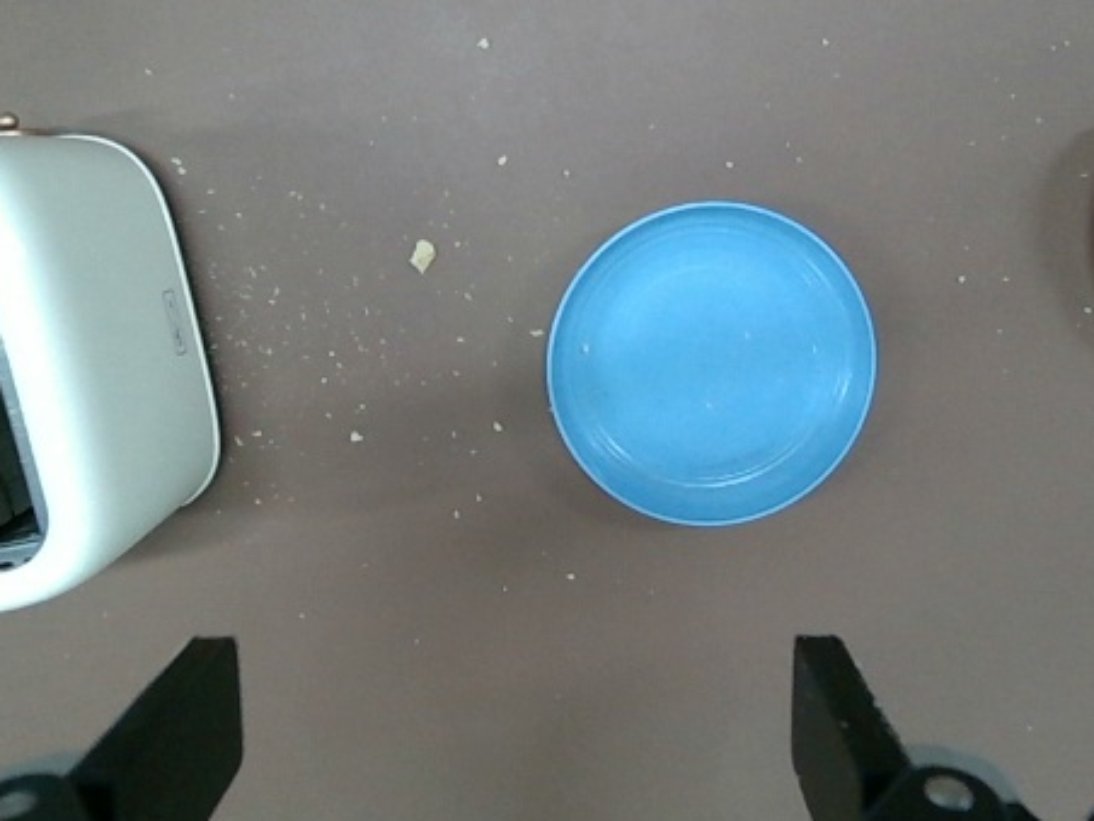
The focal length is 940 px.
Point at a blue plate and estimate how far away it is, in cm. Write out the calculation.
Pixel: (712, 349)
Edges: (548, 364), (874, 364)
Size in the image = 874 - 548 = 326 px
Physical size ≈ 20.0 cm
Depth = focal length · physical size / size in the image = 940 · 20.0 / 326 = 57.7 cm
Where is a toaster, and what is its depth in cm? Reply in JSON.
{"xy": [15, 255], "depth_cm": 41.1}
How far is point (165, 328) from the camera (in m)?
0.52
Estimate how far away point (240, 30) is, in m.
0.55
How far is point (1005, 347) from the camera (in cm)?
59.0
